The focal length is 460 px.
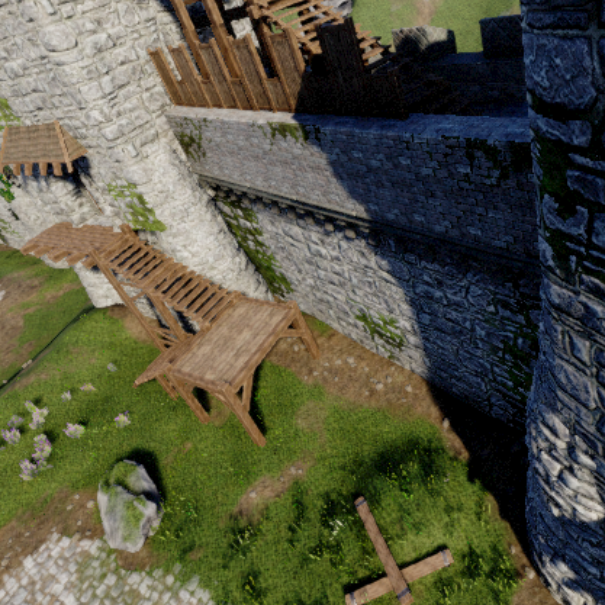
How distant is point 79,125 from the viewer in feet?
56.8

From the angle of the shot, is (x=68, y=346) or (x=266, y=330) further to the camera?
(x=68, y=346)

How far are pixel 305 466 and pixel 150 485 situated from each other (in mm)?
5550

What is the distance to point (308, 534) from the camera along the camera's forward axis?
49.6ft

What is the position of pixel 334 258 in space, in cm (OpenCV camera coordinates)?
(117, -159, 1613)

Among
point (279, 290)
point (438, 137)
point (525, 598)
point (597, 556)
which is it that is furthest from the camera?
point (279, 290)

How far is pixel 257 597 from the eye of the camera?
47.2 feet

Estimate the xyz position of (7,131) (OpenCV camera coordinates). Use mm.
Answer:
(-12361, -7415, 20533)

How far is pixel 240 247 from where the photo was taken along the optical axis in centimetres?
2156

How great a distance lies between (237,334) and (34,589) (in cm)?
999

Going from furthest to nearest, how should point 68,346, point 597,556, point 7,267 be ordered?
point 7,267, point 68,346, point 597,556

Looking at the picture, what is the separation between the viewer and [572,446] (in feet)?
27.2

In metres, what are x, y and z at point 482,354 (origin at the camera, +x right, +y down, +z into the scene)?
(5.18, 1.44, 13.07)

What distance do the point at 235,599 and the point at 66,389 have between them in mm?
13645

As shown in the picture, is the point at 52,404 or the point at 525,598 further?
the point at 52,404

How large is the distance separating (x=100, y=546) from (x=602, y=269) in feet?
59.4

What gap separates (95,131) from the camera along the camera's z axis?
1699 centimetres

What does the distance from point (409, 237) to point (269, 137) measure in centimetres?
519

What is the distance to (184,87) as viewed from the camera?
654 inches

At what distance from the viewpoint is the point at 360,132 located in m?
10.0

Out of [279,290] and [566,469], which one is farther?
[279,290]

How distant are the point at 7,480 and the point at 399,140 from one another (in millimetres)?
20630

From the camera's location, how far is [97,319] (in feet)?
86.7
